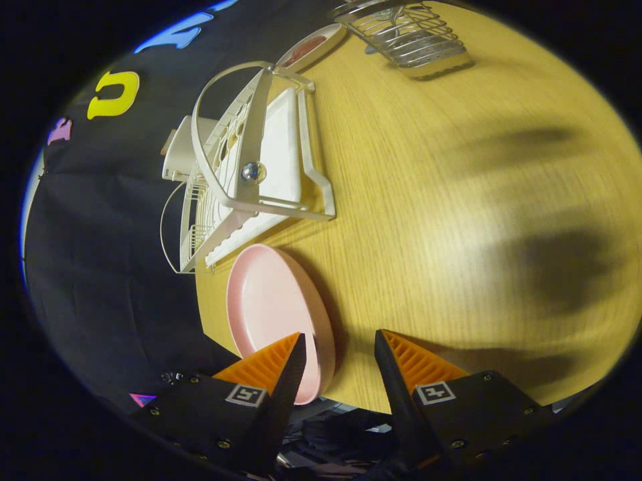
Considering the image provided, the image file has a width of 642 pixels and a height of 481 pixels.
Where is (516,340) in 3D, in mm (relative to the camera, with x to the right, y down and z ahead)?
(97, 58, 65)

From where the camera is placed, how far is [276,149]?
28.6 cm

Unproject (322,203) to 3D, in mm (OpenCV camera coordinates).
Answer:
(1, -38, 194)

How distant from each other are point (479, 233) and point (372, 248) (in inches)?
2.87

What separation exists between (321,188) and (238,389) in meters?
0.185

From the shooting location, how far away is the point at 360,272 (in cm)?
15.3

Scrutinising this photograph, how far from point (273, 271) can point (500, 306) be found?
0.672ft

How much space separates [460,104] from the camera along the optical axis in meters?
0.100

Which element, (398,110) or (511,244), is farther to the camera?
(398,110)

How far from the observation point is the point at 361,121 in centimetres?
17.2

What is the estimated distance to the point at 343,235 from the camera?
171 millimetres

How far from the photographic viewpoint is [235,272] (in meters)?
0.267

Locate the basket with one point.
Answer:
(407, 33)

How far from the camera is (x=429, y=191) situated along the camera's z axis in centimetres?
11.9

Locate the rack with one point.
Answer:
(257, 167)

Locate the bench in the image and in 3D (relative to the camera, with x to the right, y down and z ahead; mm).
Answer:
[444, 200], at (71, -27, 111)

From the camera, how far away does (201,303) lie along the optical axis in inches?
24.15

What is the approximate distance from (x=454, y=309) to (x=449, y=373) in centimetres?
4.1

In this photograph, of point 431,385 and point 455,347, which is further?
point 455,347

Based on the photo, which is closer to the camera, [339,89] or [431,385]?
[431,385]
